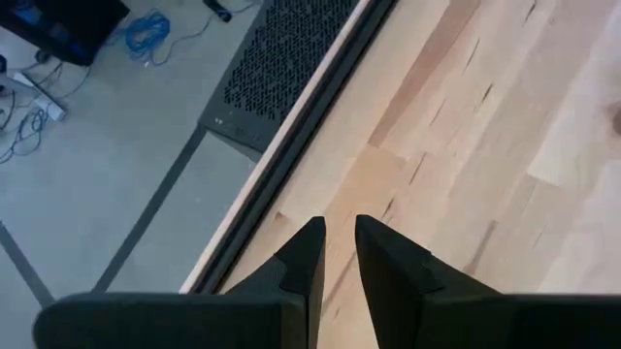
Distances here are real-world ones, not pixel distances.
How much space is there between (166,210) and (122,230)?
26.4cm

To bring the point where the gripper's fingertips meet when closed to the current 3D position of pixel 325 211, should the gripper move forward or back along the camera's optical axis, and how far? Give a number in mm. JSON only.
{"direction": "forward", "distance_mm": 194}

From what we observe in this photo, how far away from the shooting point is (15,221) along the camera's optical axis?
5.786ft

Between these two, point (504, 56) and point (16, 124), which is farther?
point (16, 124)

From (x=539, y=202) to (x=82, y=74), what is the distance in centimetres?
242.8

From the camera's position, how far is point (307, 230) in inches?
3.59

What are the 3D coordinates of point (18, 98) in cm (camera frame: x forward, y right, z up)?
(210.6, -199.2, 53.9)

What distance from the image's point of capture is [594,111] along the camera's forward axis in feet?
0.82

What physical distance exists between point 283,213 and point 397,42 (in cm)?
21.3

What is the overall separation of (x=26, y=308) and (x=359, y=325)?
79.16 inches

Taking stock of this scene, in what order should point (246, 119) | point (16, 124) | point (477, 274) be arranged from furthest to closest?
1. point (16, 124)
2. point (246, 119)
3. point (477, 274)

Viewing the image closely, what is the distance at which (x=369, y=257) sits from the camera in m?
0.09

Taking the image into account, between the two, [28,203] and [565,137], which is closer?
[565,137]

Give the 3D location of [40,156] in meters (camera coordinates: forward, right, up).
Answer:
(1.853, -1.628, 0.127)

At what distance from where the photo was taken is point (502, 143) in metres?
0.27

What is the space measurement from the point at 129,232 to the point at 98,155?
0.53 meters

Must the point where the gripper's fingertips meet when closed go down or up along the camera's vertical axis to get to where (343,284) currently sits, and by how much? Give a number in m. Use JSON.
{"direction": "down", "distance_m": 0.076}

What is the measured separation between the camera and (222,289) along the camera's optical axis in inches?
12.51

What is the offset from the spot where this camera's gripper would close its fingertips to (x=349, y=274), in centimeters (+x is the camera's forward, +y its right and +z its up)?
(17.0, 2.2, -6.7)

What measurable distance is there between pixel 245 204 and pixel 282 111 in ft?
1.10

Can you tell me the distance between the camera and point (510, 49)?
0.28 metres

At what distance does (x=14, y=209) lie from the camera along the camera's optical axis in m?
1.80

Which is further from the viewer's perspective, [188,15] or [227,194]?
[188,15]

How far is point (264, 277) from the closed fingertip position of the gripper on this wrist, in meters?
0.05

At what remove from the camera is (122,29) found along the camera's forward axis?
6.301ft

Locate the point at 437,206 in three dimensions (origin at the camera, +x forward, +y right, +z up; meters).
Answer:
(0.271, 0.107, -0.025)

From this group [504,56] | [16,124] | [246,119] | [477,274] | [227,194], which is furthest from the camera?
[16,124]
